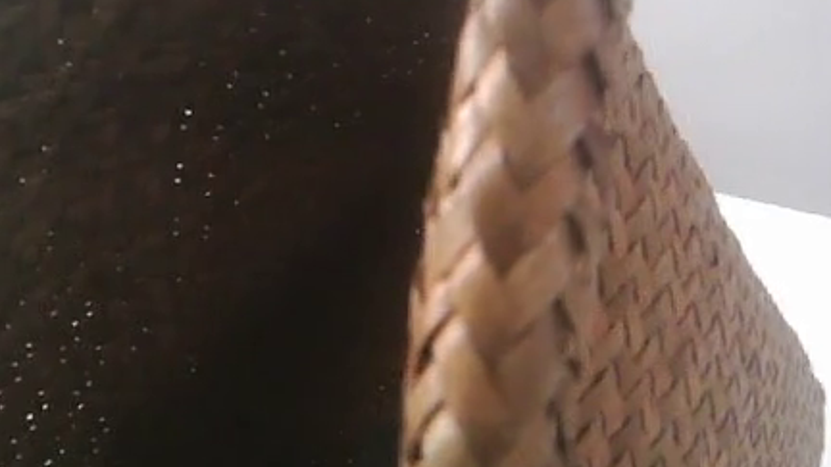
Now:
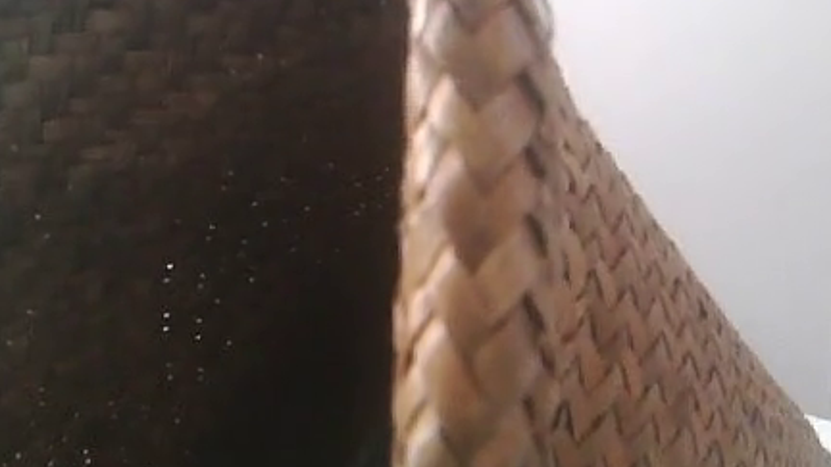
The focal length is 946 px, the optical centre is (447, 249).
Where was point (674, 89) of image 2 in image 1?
out of view
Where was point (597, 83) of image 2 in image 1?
out of view
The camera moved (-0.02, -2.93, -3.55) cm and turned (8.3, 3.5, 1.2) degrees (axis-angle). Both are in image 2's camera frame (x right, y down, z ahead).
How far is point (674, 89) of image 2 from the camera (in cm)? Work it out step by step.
In image 1: out of view, so can't triangulate
Depth ≈ 85.3 cm
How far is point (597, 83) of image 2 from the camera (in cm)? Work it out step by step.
In image 1: out of view, so can't triangulate
Depth ≈ 90.2 cm
